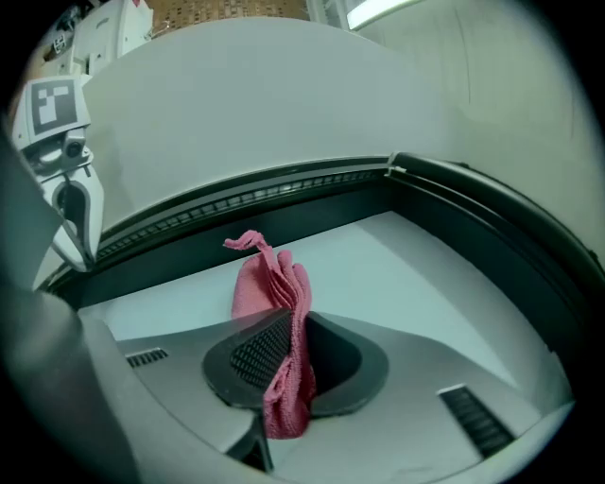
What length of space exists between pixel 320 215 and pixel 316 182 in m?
0.045

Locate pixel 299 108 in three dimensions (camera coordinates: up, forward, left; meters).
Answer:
(0.218, 0.183, 0.004)

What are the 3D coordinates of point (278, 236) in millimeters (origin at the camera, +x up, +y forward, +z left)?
(6, 189, 31)

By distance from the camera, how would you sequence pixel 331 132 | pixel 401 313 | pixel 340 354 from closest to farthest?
pixel 340 354 < pixel 401 313 < pixel 331 132

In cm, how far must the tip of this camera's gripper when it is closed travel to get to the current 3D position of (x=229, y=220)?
11.6

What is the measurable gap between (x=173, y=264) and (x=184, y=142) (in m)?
0.173

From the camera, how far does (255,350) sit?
0.219ft

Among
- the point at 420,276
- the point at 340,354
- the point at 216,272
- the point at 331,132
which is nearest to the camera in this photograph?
the point at 340,354

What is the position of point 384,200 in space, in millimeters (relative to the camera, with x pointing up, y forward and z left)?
(75, 238, -153)

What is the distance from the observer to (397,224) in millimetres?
221

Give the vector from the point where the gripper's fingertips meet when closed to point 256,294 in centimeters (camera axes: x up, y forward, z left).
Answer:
(0.5, 1.5, 3.4)

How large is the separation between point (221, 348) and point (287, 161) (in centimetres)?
24.9

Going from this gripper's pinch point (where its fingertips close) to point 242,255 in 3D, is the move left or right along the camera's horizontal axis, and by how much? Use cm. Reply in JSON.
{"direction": "left", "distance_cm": 7.1}

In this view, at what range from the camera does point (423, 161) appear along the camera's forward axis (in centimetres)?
17.5

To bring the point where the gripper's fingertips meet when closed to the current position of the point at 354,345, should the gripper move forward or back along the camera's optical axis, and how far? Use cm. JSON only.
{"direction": "back", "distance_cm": 4.7}

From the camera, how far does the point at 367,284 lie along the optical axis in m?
0.141

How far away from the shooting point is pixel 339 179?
18.4 cm

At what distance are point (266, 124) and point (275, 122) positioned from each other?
1.5 centimetres

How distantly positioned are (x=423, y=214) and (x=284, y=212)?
23.1cm

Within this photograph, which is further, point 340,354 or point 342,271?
point 342,271

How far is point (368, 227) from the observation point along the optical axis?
220 millimetres

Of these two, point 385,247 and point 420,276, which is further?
point 385,247

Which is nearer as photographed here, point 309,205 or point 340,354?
point 340,354

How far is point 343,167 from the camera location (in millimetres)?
190

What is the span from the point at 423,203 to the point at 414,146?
0.284 m

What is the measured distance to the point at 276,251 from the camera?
7.44 inches

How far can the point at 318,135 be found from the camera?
0.217m
